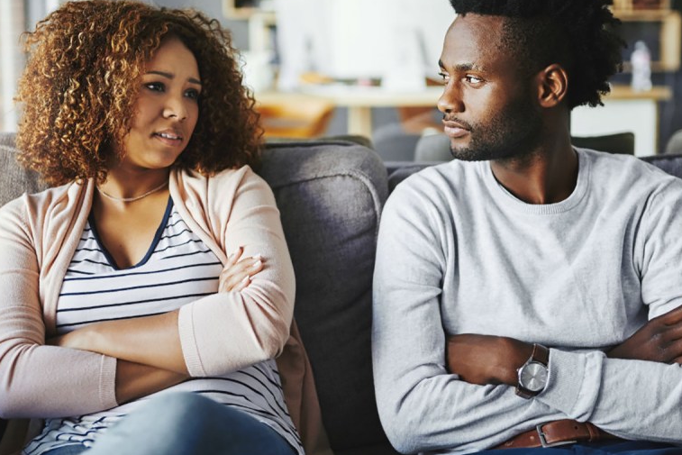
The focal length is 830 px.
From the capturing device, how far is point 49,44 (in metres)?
1.53

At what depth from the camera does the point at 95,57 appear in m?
1.52

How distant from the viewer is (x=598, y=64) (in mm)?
1598

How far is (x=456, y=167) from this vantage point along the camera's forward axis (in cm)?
157

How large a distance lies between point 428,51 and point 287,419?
304cm

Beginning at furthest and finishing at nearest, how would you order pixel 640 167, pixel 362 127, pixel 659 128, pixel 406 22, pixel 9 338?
pixel 659 128 > pixel 362 127 > pixel 406 22 > pixel 640 167 > pixel 9 338

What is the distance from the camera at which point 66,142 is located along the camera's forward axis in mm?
1514

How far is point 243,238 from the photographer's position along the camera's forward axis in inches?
56.0

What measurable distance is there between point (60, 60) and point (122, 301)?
0.47 metres

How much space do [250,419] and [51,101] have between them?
2.46ft

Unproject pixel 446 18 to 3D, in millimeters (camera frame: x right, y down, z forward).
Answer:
(516, -1023, 4044)

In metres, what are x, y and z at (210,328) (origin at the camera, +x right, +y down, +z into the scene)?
(-0.21, 0.16, 1.31)

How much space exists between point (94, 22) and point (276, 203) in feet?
1.56

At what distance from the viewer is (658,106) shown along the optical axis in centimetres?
585

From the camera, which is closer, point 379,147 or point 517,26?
point 517,26

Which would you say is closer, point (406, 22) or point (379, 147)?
point (406, 22)

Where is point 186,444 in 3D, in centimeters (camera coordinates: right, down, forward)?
(-19, 27, 104)

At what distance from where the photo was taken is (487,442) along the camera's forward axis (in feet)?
4.47

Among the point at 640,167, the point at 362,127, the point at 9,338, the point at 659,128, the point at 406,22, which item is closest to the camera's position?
the point at 9,338

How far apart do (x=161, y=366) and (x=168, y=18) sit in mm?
664

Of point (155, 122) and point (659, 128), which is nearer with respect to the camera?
point (155, 122)

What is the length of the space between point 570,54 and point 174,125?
0.75m

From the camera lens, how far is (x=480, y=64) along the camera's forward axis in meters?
1.48
